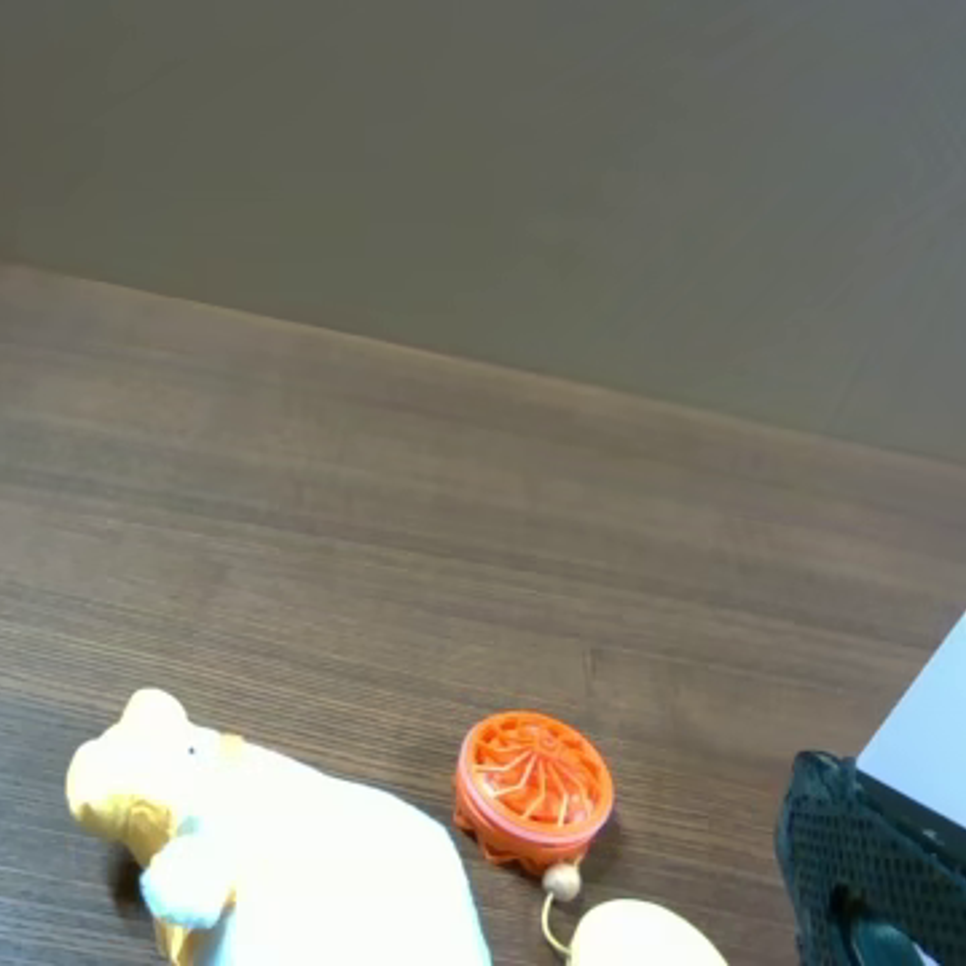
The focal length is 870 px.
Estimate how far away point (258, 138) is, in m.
0.566
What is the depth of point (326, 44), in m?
0.530
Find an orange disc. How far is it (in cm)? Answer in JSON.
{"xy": [535, 790], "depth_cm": 28.3}
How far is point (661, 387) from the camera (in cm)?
61.8
